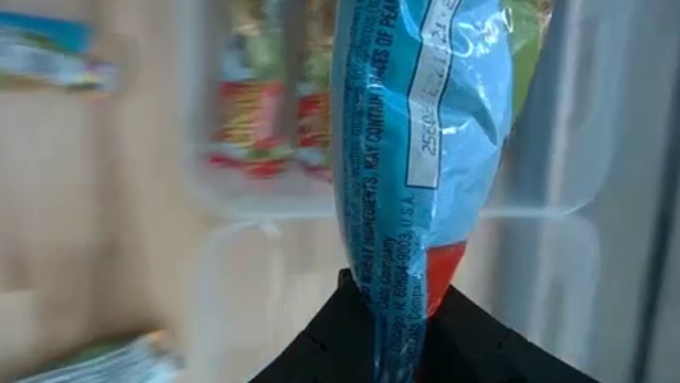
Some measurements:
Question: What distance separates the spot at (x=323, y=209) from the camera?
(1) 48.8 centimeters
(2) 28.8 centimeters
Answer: 2

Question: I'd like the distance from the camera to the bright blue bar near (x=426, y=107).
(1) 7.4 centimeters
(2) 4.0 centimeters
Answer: 1

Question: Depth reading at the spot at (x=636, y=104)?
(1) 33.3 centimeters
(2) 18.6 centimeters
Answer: 1

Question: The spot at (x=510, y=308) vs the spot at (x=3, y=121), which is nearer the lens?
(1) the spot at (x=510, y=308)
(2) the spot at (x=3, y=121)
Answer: 2

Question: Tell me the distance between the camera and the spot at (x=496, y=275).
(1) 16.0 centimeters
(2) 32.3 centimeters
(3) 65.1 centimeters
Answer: 2

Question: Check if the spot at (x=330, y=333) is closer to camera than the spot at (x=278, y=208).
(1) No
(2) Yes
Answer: 2

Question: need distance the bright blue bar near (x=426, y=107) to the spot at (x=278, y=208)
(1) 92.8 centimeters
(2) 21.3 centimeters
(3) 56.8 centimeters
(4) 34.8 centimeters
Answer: 2

